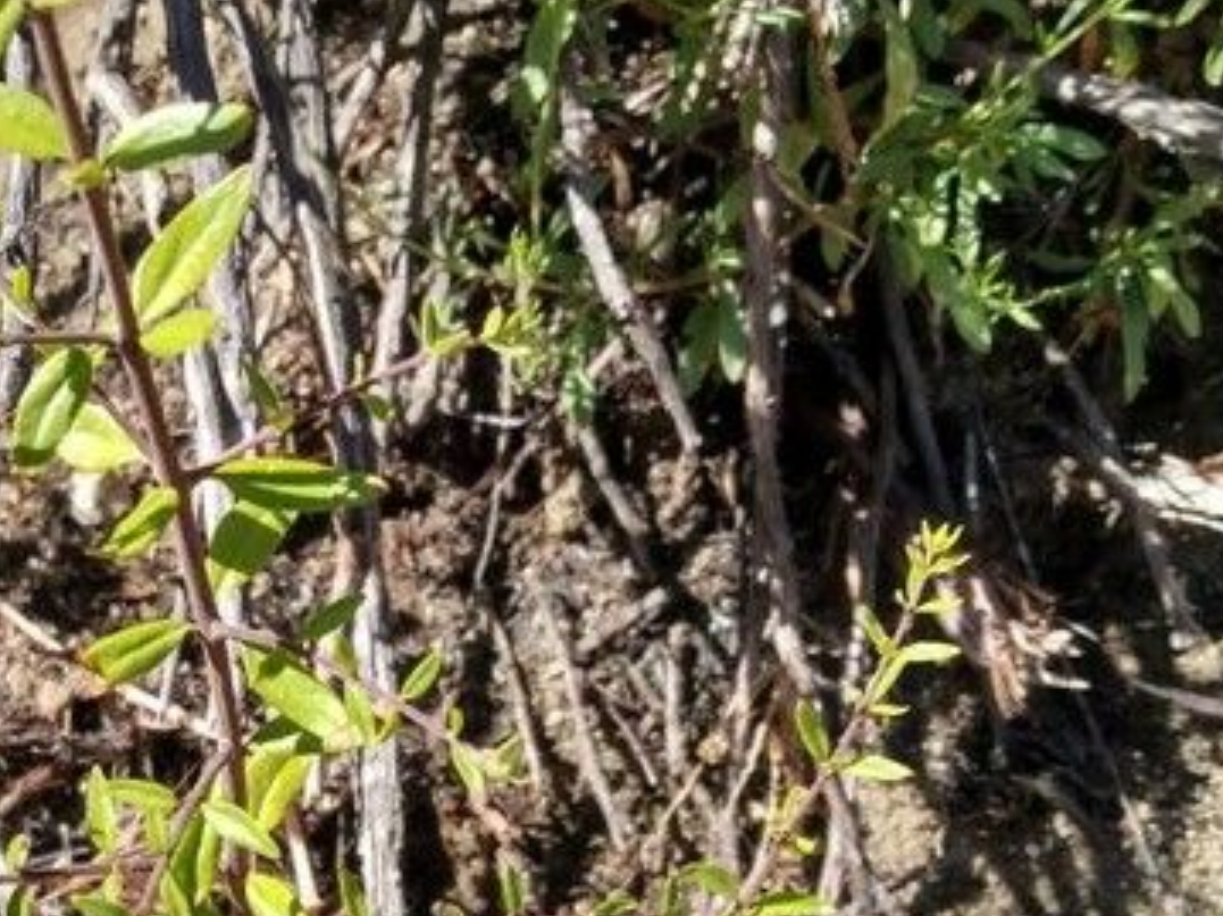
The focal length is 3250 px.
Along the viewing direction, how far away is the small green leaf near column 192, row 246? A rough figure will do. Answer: Approx. 61 centimeters
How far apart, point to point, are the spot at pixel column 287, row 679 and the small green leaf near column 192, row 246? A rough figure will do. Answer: Approx. 9 centimeters
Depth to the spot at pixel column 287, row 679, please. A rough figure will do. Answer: Approx. 65 centimeters
